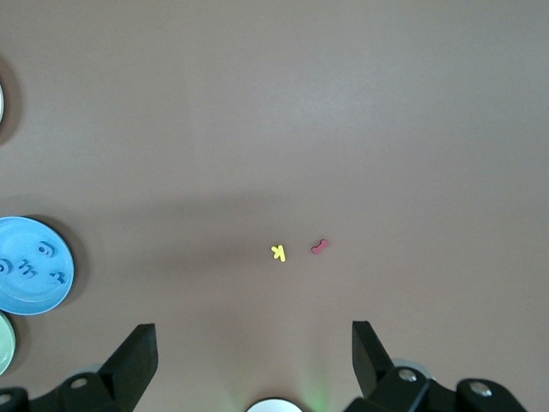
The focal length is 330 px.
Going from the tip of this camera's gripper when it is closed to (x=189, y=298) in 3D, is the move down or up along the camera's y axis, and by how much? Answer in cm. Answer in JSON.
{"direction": "down", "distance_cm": 12.6}

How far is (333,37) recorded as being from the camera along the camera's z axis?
0.582 m

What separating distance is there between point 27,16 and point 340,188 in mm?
634

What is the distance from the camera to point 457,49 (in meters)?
0.586

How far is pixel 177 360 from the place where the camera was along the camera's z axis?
70.3cm

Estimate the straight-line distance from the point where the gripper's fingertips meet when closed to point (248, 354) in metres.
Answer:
0.595

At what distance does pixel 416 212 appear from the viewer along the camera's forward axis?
0.643 metres

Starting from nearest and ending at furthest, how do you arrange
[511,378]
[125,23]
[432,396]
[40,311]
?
1. [432,396]
2. [125,23]
3. [40,311]
4. [511,378]

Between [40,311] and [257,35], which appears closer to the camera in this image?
[257,35]

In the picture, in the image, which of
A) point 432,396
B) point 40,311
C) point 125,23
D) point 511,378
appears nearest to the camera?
point 432,396

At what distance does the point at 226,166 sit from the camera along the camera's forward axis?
62.5 centimetres

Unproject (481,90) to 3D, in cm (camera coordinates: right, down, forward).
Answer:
(37.4, -21.3, 60.0)

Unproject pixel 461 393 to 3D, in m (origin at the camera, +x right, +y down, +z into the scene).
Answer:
(0.053, 0.054, 0.095)

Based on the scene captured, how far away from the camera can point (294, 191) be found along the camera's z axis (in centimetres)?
63.4

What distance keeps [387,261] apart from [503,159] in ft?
0.958

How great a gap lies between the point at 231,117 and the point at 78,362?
61.0cm

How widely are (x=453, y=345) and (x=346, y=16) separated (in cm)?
68.5

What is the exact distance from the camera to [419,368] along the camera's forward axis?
70.5 cm

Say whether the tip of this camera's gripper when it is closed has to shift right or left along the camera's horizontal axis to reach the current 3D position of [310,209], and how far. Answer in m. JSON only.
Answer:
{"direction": "right", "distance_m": 0.077}

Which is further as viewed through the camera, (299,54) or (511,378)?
(511,378)

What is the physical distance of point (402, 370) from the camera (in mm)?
104

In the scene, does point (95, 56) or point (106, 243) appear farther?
point (106, 243)

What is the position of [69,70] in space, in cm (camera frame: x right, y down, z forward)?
(-37.4, -24.6, 59.2)

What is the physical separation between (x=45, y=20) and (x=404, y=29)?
0.630 m

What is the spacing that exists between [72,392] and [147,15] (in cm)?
63.7

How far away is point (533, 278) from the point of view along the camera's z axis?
2.196 ft

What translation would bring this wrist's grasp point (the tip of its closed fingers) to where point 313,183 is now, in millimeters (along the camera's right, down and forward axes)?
(81, -105, 467)
